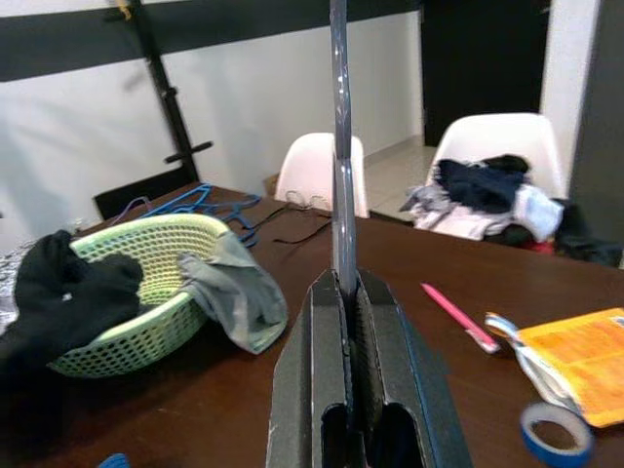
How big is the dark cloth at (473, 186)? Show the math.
Actual size ~ 20.2 cm
Edges: (435, 180), (515, 194)
Size in the image = sqrt((515 - 435)**2 + (194 - 180)**2) = 81 px
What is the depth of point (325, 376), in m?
0.07
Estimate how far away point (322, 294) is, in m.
0.09
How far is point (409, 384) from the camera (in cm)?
6.7
